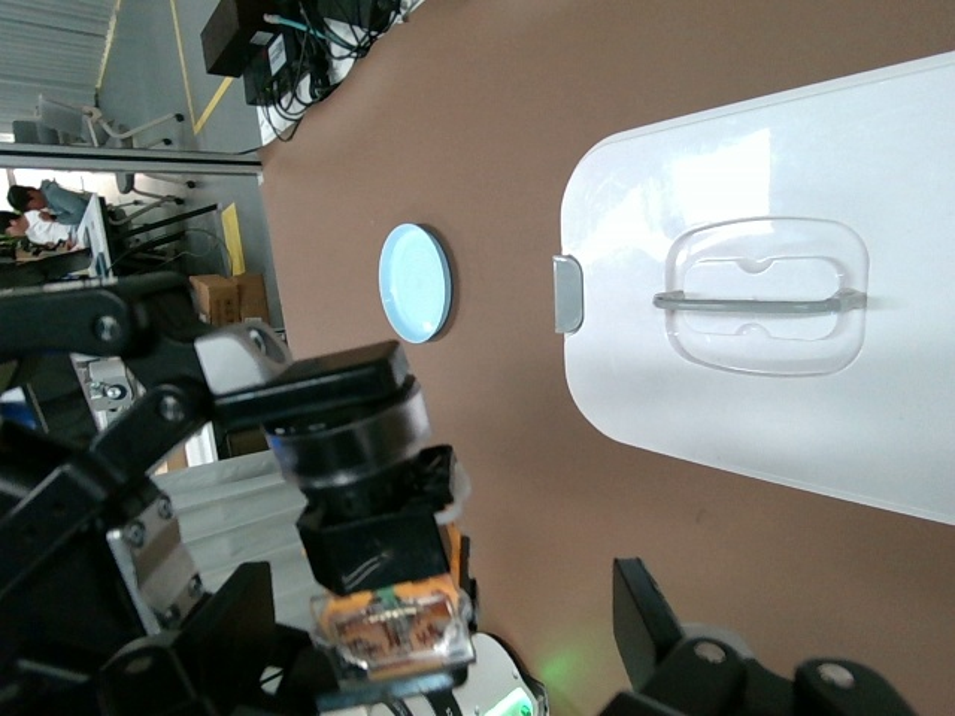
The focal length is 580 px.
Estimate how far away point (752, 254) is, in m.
0.359
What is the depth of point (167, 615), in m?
0.128
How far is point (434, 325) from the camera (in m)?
0.875
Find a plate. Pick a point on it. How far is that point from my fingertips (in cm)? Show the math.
Where the fingertips would meet: pixel (442, 570), depth ≈ 16.4 cm
Plate: pixel (412, 267), depth ≈ 89.9 cm
Ahead = object depth - fingertip depth = 89.9 - 16.4 = 73.5 cm
Right of the fingertips ≈ -9.5 cm
Down from the fingertips ≈ -20.4 cm
Straight-line distance = √(ahead² + right² + down²) = √(73.5² + (-9.5)² + (-20.4)²) = 76.9 cm
